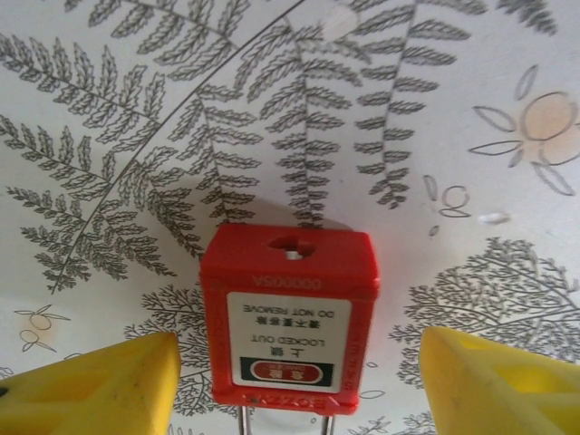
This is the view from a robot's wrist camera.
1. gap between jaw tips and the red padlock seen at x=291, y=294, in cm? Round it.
3 cm
